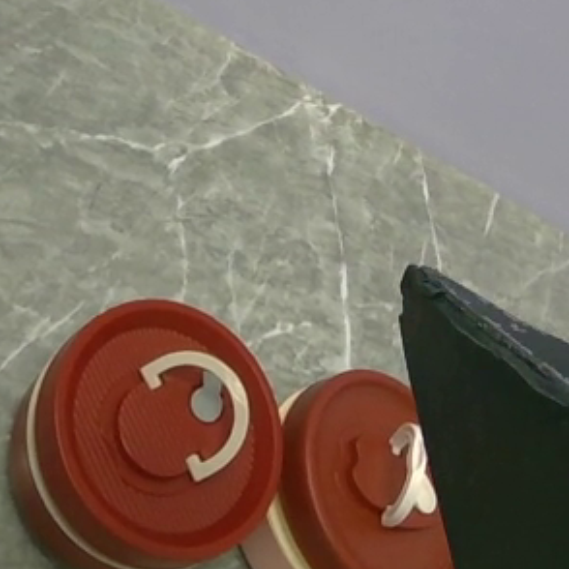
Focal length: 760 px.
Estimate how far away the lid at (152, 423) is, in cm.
31.9
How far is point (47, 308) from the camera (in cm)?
40.7
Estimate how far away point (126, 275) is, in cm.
44.5
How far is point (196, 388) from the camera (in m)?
0.35
